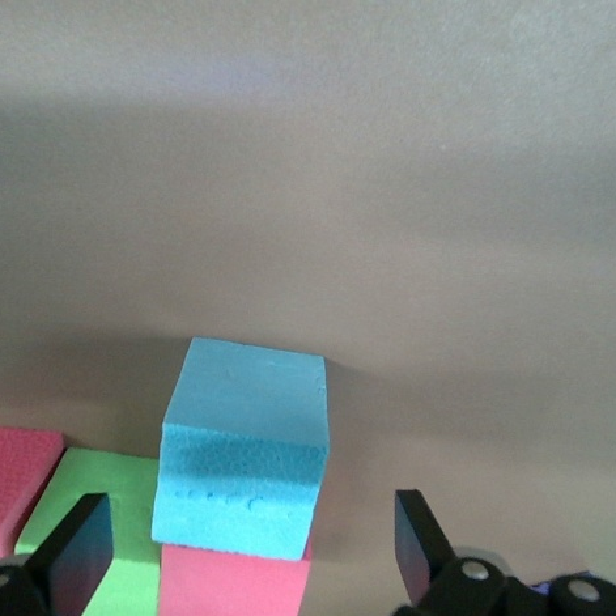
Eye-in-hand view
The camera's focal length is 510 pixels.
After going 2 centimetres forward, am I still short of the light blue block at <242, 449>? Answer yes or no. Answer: No
